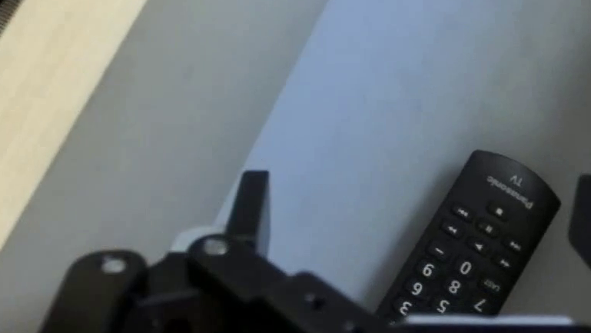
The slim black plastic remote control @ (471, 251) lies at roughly 268 millimeters from the camera.
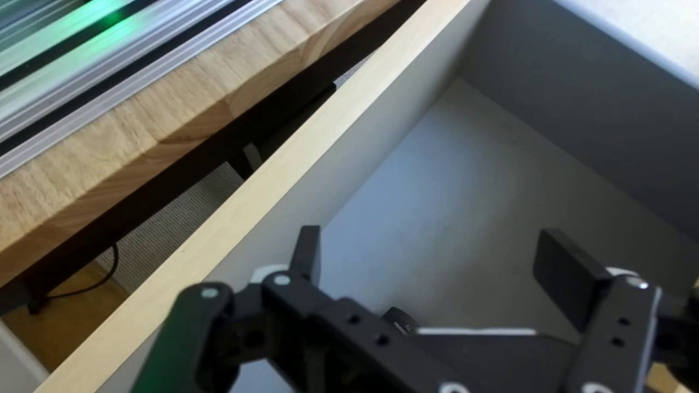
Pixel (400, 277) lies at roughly 425 millimeters from the camera.
